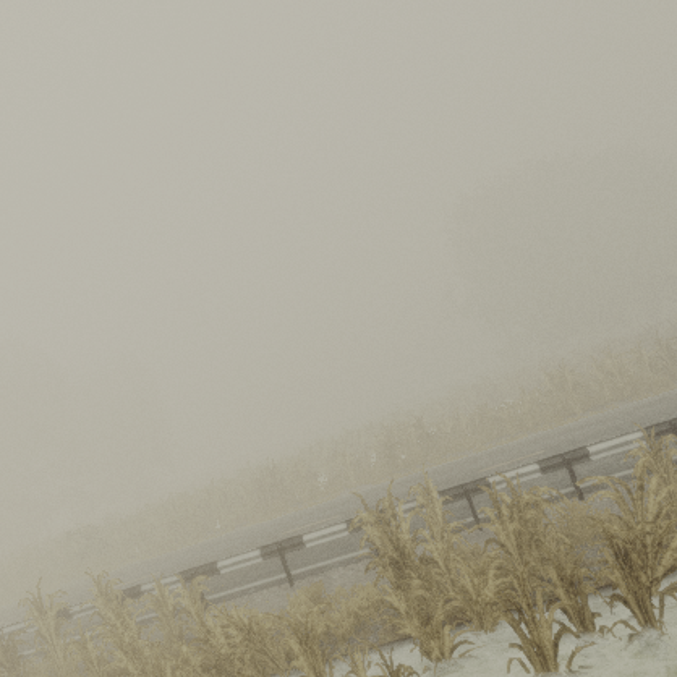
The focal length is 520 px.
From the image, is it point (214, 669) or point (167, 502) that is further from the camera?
point (167, 502)

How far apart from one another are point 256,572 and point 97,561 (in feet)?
43.9

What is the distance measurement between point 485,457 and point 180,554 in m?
10.6

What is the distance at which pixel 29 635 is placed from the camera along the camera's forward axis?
12237 mm

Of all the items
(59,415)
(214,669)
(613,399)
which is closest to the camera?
(214,669)

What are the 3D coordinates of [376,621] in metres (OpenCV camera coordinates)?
(0.58, 4.47, 7.76)

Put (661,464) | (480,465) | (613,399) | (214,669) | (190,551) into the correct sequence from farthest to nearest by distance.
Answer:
(613,399) > (190,551) > (480,465) > (661,464) > (214,669)

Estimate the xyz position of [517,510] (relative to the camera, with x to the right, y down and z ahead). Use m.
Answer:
(2.51, 2.52, 7.50)

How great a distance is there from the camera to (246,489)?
21074mm

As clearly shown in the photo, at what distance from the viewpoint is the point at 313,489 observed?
68.3ft

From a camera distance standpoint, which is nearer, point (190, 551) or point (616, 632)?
point (616, 632)

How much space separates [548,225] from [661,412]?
1348 inches

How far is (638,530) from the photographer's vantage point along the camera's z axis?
6.32 meters

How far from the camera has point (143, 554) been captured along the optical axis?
785 inches

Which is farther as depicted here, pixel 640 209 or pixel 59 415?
pixel 640 209

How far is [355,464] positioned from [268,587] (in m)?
12.0

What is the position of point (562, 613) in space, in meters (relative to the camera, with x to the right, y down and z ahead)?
(3.03, 3.81, 7.09)

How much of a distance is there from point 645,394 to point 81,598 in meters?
19.6

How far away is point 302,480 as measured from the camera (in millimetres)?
20969
